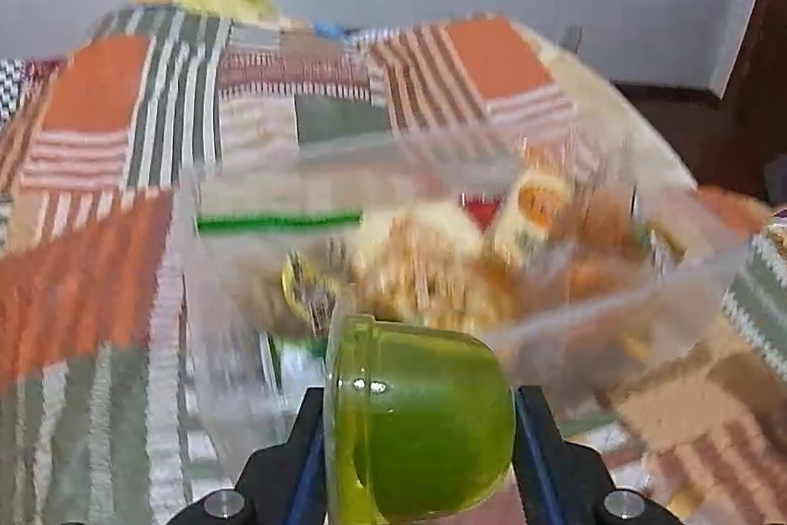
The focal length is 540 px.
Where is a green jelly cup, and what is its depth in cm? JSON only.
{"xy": [418, 404], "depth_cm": 9.8}
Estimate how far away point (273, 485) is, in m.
0.081
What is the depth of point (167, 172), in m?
0.488
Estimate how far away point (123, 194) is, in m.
0.462
